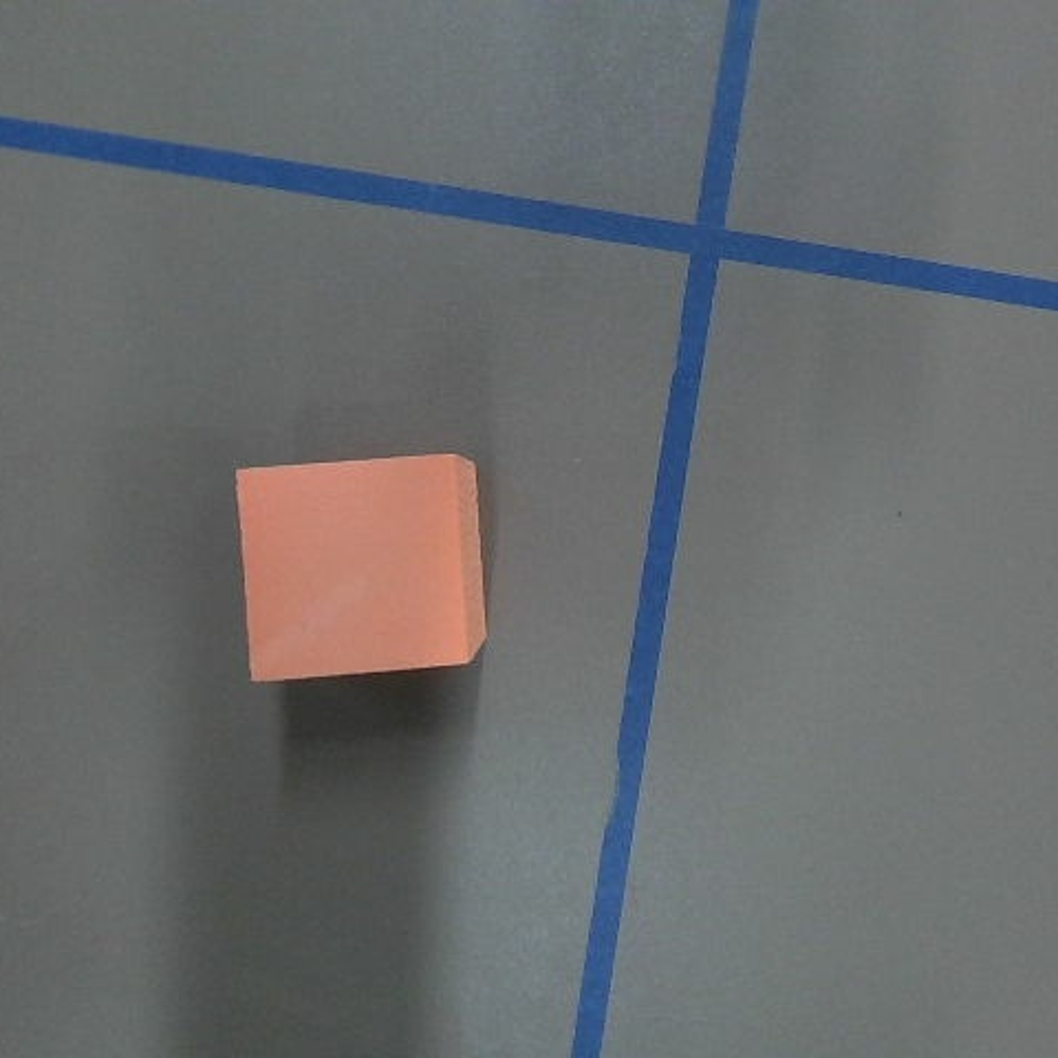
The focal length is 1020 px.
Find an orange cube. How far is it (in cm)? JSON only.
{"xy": [360, 567], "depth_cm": 29.2}
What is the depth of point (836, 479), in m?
0.359
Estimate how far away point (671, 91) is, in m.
0.353
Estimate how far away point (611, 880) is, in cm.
35.9
